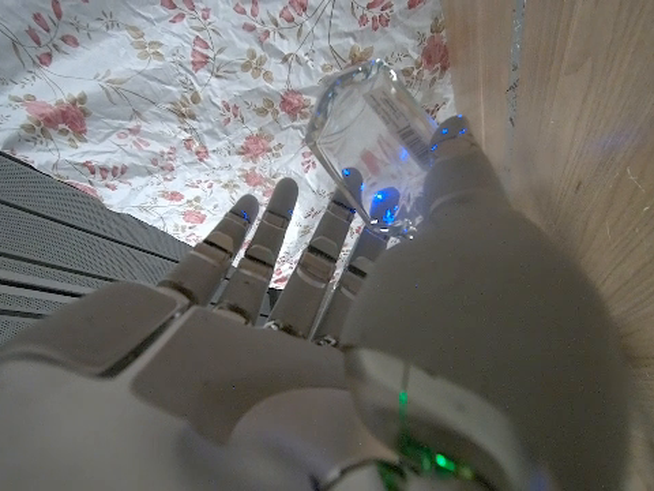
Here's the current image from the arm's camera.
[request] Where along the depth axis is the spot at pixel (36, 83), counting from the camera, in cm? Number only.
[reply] 48.2
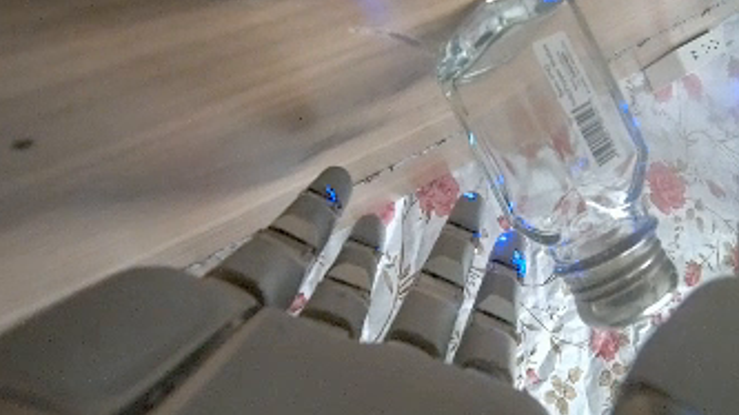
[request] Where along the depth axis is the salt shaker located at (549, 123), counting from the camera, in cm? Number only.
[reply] 13.9
